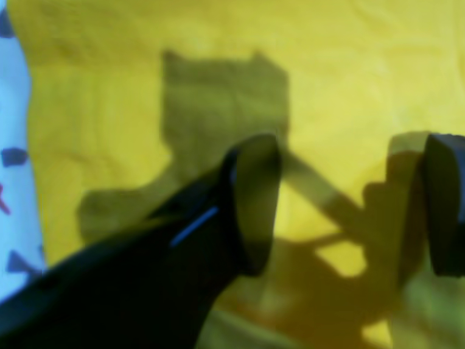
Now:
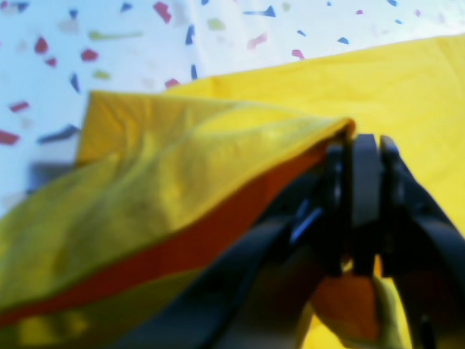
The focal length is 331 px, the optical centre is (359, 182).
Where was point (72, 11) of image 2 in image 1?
out of view
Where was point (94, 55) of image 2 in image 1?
out of view
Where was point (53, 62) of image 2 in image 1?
out of view
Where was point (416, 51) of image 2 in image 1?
out of view
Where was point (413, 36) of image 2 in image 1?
out of view
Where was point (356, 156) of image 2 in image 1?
on the gripper
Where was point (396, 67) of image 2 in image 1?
out of view
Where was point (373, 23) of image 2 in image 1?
out of view
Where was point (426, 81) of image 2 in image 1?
out of view
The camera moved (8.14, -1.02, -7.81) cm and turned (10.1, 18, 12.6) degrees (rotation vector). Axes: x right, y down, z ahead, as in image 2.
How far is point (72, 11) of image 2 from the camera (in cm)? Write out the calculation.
Match in image 1: out of view, so can't triangulate
Depth ≈ 19.8 cm
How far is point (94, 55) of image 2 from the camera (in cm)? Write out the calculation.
Match in image 1: out of view, so can't triangulate
Depth ≈ 19.7 cm
